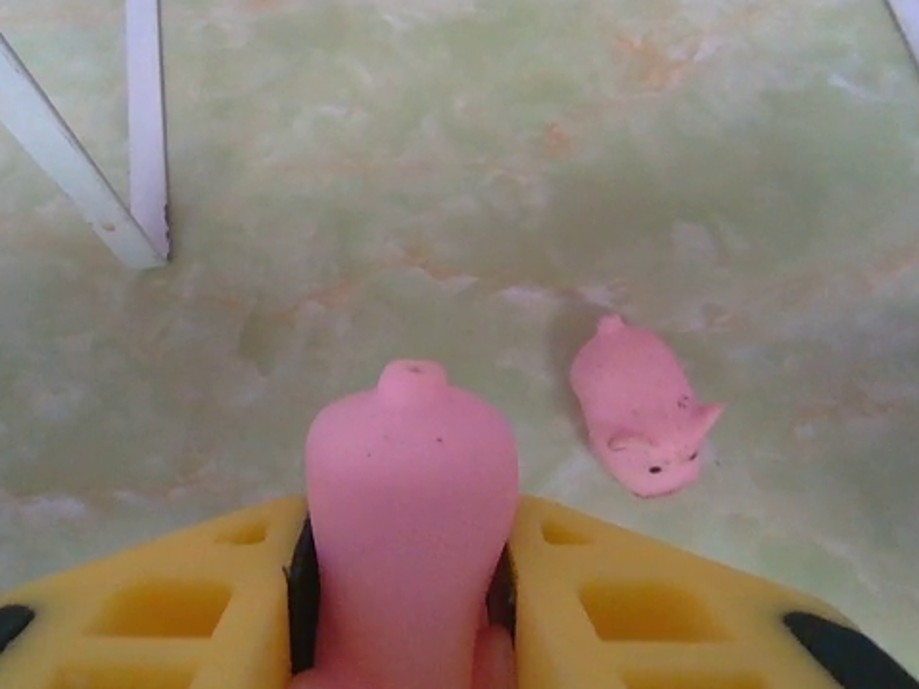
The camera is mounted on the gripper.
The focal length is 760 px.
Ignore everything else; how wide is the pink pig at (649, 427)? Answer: approx. 44 millimeters
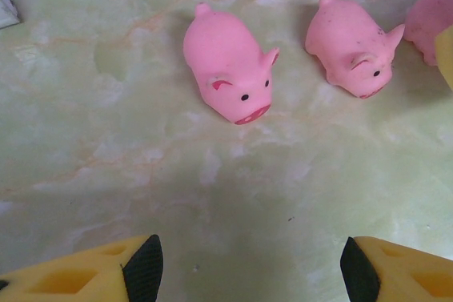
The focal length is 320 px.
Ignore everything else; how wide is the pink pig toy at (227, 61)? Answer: approx. 44 millimeters
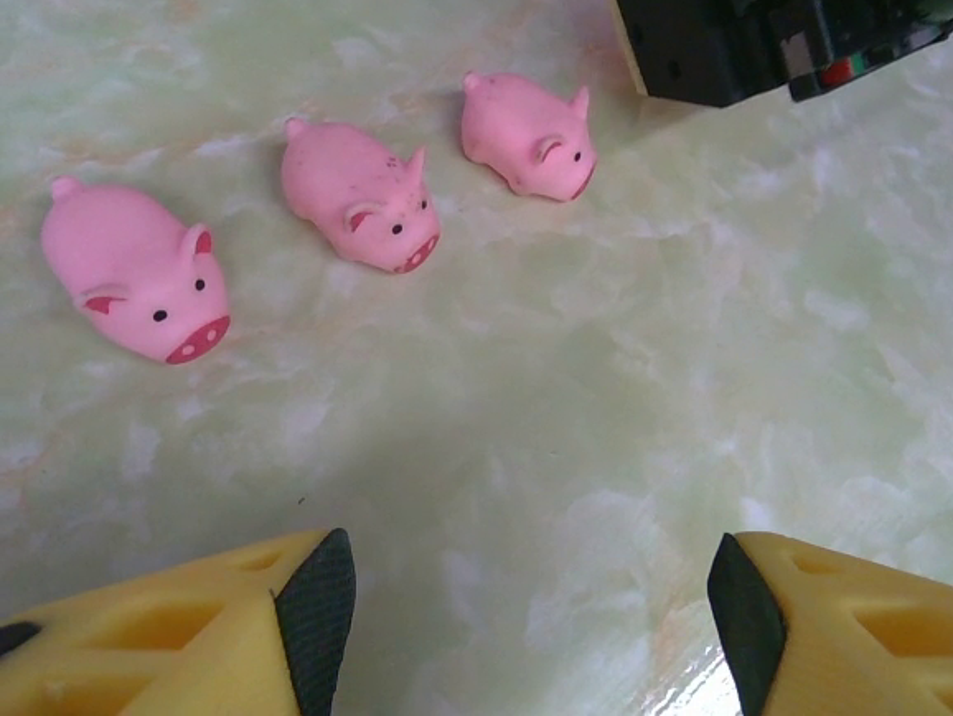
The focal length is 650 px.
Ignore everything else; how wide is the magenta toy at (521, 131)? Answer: approx. 41 millimeters
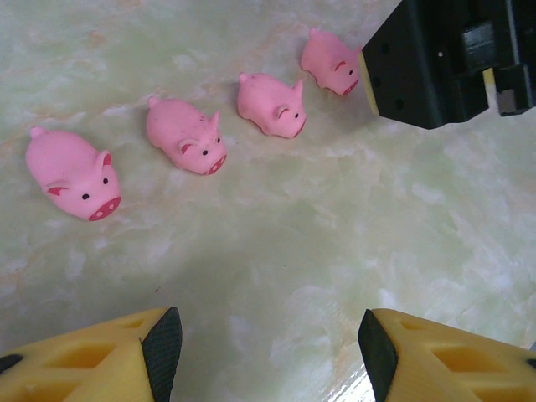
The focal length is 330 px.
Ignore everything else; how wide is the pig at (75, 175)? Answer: approx. 33 millimeters
